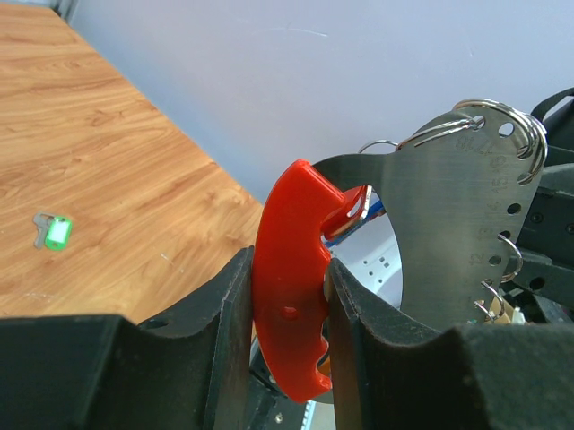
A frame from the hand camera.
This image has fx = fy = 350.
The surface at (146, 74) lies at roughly 0.772 meters from the camera.
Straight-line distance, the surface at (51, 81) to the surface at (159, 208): 0.284 meters.
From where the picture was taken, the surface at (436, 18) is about 0.597 meters away.
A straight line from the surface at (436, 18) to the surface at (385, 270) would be 0.445 meters long.
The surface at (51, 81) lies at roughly 0.576 meters from the camera.
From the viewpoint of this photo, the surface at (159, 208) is 0.561 meters away.
